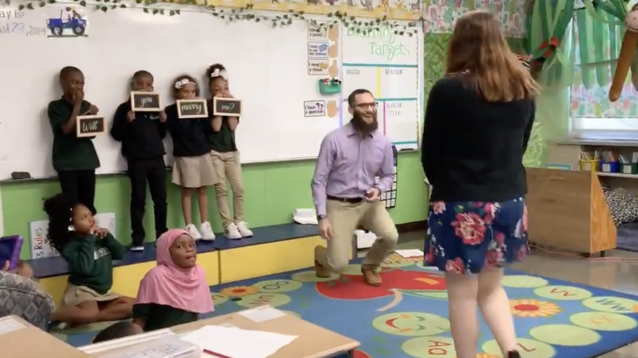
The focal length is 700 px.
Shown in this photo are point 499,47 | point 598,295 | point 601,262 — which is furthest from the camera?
point 601,262

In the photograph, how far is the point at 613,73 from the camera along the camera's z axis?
642 centimetres

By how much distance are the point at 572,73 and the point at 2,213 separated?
506 centimetres

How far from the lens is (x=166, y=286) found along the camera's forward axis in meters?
2.82

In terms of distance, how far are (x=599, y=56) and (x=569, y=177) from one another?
2083 millimetres

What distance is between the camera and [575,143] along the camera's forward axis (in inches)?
274

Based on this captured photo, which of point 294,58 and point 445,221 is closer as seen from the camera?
point 445,221

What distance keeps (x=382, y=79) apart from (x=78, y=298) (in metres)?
3.11

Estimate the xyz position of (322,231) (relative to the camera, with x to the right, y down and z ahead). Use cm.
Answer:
(2, 28, 379)

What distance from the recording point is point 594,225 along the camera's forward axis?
4879 millimetres

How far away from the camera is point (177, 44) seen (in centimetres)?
461

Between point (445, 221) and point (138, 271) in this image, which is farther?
point (138, 271)

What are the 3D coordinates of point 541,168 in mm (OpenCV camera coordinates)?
(1648, -76, 5160)

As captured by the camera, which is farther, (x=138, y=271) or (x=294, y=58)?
(x=294, y=58)

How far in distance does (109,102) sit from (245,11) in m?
1.18

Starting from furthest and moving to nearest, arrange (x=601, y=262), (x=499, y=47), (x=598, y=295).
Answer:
(x=601, y=262), (x=598, y=295), (x=499, y=47)

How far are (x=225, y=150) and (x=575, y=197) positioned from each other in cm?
249

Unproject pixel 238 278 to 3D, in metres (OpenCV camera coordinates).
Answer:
(-0.52, 0.64, 4.46)

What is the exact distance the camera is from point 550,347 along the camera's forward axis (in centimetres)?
315

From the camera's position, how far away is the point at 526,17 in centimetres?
685

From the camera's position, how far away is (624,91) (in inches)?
259

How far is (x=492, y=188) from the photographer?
2344 millimetres

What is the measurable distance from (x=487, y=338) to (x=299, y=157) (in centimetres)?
239
